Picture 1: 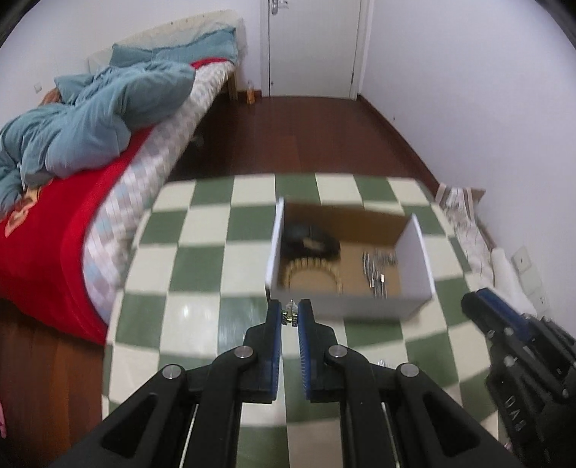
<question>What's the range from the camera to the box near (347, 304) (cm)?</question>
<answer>23.0</answer>
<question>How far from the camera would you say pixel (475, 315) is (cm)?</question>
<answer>11.6</answer>
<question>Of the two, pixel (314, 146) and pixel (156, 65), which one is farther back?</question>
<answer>pixel (314, 146)</answer>
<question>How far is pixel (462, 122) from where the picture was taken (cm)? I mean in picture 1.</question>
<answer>78.7</answer>
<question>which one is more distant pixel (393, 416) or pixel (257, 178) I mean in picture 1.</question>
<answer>pixel (257, 178)</answer>
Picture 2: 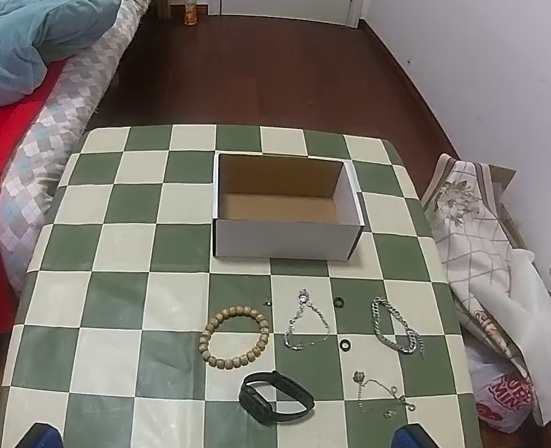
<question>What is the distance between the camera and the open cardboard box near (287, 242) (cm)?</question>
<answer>49.7</answer>
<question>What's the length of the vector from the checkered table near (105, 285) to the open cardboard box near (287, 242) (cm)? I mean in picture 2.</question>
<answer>23.1</answer>
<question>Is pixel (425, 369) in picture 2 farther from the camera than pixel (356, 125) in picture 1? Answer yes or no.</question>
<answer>no</answer>
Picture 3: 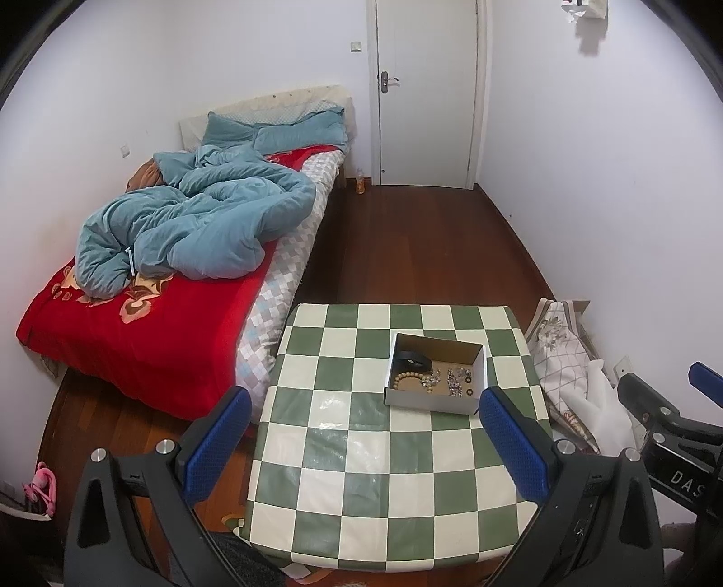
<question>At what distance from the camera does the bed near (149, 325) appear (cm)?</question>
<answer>57.4</answer>
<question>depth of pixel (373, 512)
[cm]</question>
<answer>35.8</answer>
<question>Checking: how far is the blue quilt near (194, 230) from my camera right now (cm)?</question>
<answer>68.1</answer>
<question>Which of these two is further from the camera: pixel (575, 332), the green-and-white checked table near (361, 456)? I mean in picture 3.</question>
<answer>pixel (575, 332)</answer>
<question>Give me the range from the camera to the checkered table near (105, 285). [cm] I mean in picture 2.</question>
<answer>45.1</answer>
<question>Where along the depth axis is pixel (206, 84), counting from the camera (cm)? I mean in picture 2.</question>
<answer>164.5</answer>
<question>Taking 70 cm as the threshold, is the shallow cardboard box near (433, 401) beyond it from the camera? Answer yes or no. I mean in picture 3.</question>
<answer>no</answer>
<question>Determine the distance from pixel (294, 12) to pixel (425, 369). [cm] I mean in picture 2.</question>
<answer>241.9</answer>
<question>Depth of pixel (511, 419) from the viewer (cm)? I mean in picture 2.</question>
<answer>74.3</answer>
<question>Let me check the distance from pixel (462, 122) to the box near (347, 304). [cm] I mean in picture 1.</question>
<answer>113.7</answer>
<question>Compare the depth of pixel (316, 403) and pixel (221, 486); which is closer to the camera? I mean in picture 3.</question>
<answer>pixel (316, 403)</answer>
